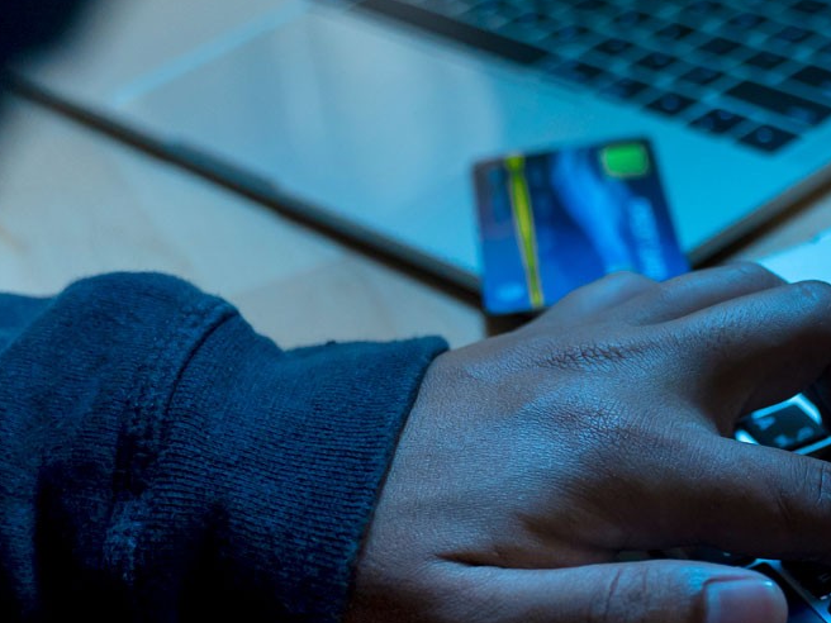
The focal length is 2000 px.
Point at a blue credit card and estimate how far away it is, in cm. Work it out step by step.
Location: (571, 222)
Edge pixels: (479, 246), (661, 198)
Apparent size = √((661 − 479)² + (246 − 198)²) = 188 px
Real size ≈ 5.4 cm
Distance from the camera = focal length × real size / apparent size = 2000 × 5.4 / 188 = 57.4 cm
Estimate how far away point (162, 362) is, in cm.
42.3
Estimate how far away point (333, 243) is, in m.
0.599
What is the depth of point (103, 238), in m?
0.605
